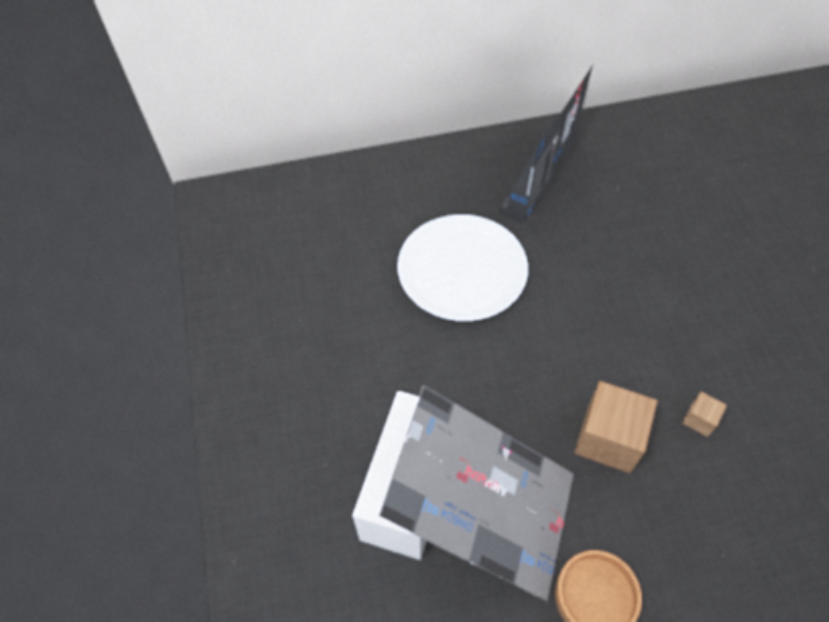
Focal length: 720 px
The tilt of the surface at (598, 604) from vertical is 90°.
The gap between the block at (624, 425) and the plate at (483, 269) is 5.2 inches.
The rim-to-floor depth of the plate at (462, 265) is 0.3 inches.
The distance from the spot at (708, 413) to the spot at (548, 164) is 12.7 inches.
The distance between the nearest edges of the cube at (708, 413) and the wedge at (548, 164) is 10.8 inches.
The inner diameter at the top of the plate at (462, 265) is 5.4 inches.
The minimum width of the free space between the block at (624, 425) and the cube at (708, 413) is 1.6 inches.
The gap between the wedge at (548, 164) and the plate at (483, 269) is 1.0 inches.
